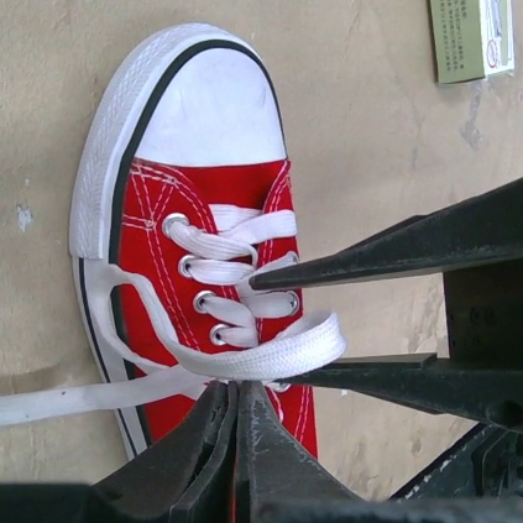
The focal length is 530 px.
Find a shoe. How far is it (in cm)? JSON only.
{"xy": [183, 216], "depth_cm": 18.7}
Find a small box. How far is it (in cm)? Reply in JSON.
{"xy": [488, 52], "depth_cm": 33.6}
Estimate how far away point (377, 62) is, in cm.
31.8
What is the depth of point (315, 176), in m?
0.289
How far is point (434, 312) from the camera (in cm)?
39.4
